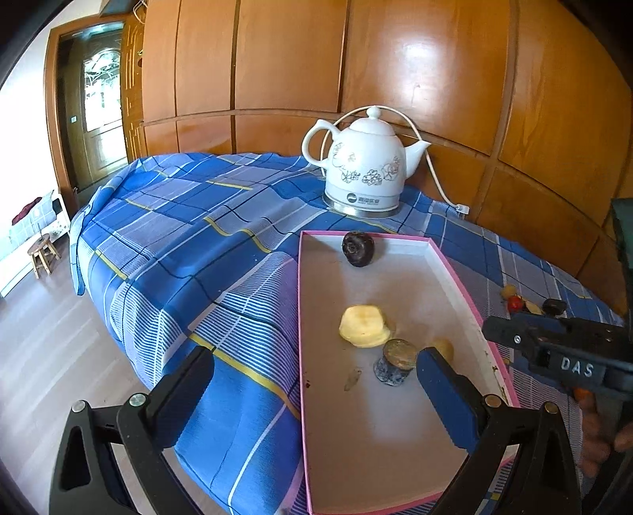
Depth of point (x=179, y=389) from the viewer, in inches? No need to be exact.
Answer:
3 inches
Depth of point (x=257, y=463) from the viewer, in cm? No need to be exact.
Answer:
12 centimeters
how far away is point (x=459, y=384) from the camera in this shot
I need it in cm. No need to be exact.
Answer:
7 centimeters
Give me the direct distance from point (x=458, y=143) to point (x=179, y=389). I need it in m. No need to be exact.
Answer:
0.61 meters
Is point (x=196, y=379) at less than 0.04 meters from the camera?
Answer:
no
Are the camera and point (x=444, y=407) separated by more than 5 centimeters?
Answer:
yes
